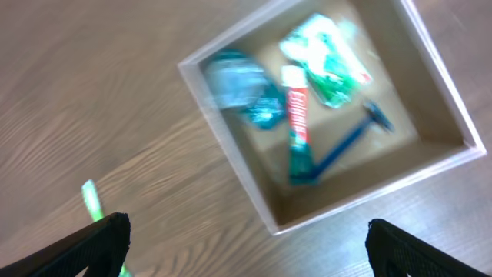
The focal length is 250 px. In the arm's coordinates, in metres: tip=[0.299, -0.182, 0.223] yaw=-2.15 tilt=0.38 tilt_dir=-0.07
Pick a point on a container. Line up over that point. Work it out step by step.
Container: pixel (434, 142)
Where the gripper would land: (280, 143)
Error right in the picture ≈ 0.157 m
Error up in the picture ≈ 0.013 m
Picture right, in the arm's axes = (cos(yaw), sin(yaw)) = (cos(-2.15), sin(-2.15)) = (-0.547, -0.837)
Picture up, in the arm's axes = (-sin(yaw), cos(yaw)) = (0.837, -0.547)
Move = error right × picture right + error up × picture up = 0.157 × (-0.547, -0.837) + 0.013 × (0.837, -0.547) = (-0.075, -0.139) m
Goal = tip + move = (0.299, -0.182) + (-0.075, -0.139) = (0.224, -0.321) m
Distance to move = √((-0.075)² + (-0.139)²) = 0.158 m
Lined up already (within 0.02 m)? 0.158 ≥ 0.02, so no
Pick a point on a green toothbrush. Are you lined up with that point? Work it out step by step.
Green toothbrush: pixel (89, 191)
Where the gripper would land: (280, 143)
Error right in the picture ≈ -0.300 m
Error up in the picture ≈ -0.090 m
Picture right, in the arm's axes = (cos(yaw), sin(yaw)) = (cos(-2.15), sin(-2.15)) = (-0.547, -0.837)
Picture up, in the arm's axes = (-sin(yaw), cos(yaw)) = (0.837, -0.547)
Move = error right × picture right + error up × picture up = -0.300 × (-0.547, -0.837) + (-0.090) × (0.837, -0.547) = (0.089, 0.300) m
Goal = tip + move = (0.299, -0.182) + (0.089, 0.300) = (0.388, 0.118) m
Distance to move = √(0.089² + 0.300²) = 0.313 m
Lined up (within 0.02 m)? 0.313 ≥ 0.02, so no
